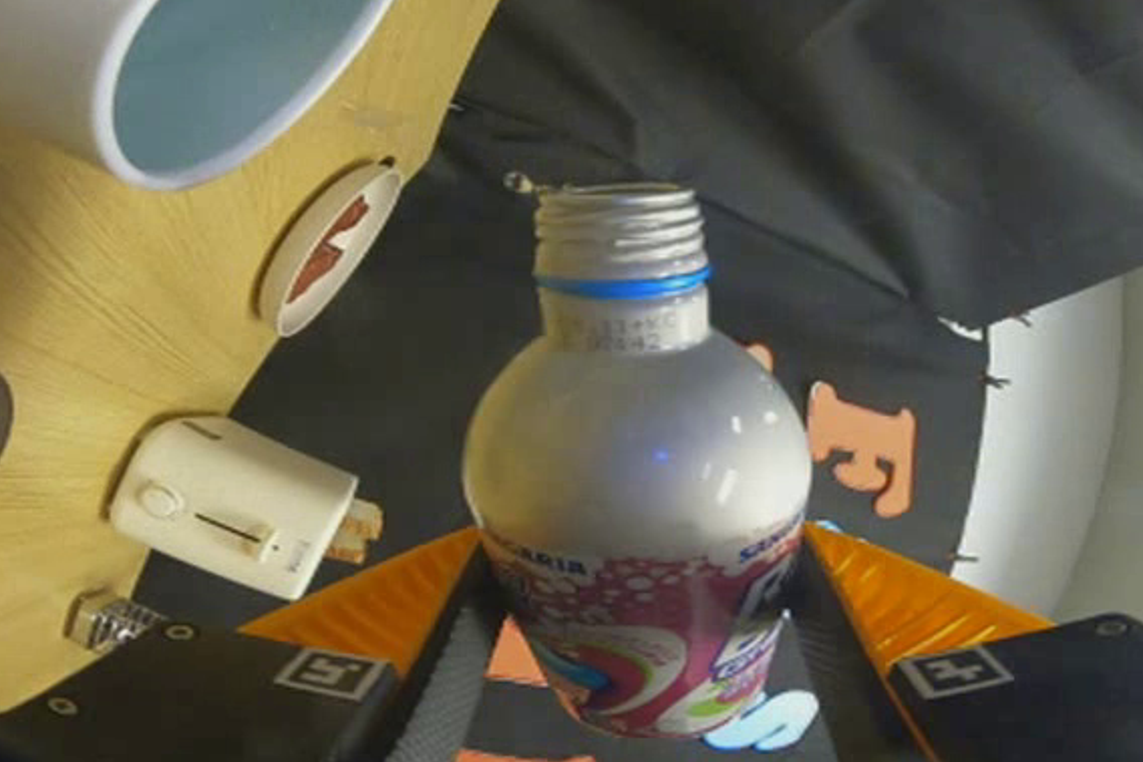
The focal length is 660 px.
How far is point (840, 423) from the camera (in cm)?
109.4
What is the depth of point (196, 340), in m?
0.381
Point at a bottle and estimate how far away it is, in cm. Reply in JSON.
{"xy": [634, 469], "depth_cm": 9.8}
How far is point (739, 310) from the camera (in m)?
1.088
